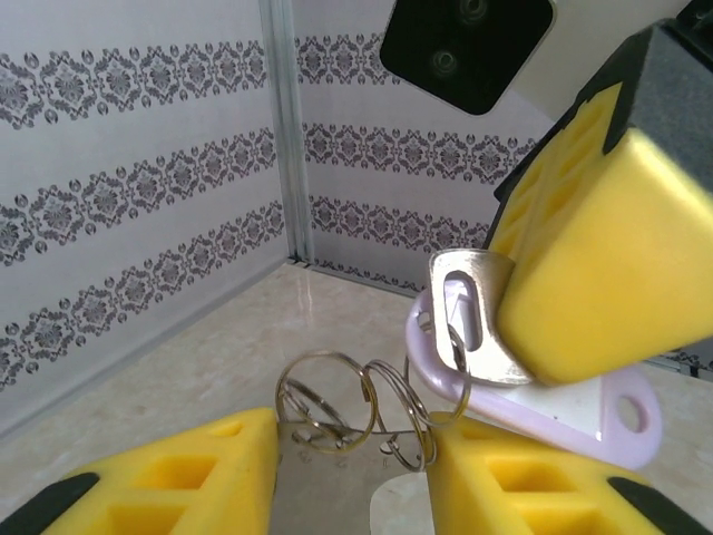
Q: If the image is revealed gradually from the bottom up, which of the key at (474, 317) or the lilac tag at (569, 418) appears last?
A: The key.
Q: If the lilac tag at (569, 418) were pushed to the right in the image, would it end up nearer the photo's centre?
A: No.
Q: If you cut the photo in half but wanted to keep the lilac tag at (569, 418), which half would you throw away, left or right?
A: Left.
